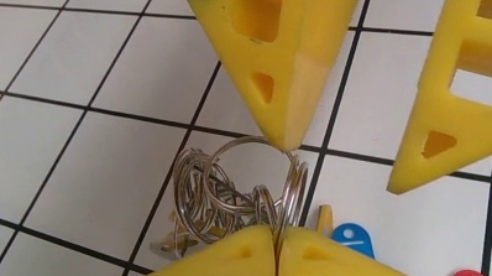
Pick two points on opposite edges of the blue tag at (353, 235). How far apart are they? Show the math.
Real span ≈ 2.0 cm
Edge pixels: (336, 228), (371, 244)
Span in the image = √((371 - 336)² + (244 - 228)²) = 38 px
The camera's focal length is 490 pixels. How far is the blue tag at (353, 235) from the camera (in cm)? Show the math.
Depth = focal length × real span / span in the image = 490 × 2.0 / 38 = 25.8 cm
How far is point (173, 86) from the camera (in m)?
0.379
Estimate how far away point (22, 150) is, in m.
0.386
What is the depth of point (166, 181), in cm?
33.1
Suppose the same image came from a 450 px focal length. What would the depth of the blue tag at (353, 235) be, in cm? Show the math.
Depth = focal length × real span / span in the image = 450 × 2.0 / 38 = 23.7 cm
